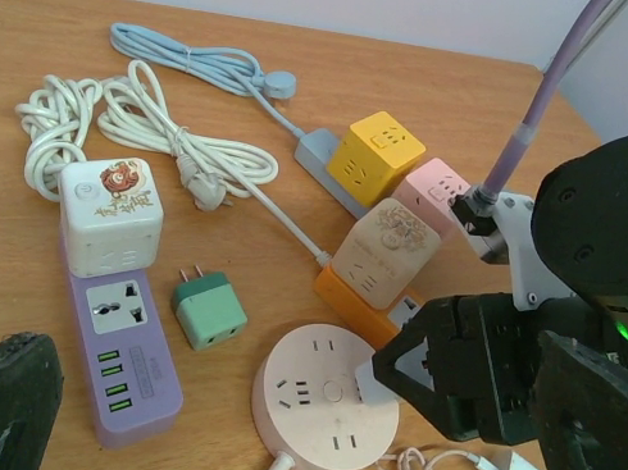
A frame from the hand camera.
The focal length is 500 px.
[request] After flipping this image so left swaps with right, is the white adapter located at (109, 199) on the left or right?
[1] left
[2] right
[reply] 2
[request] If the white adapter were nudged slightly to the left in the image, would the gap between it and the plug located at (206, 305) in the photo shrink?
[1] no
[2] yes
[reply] 1
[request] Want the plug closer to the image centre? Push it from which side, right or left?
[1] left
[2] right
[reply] 1
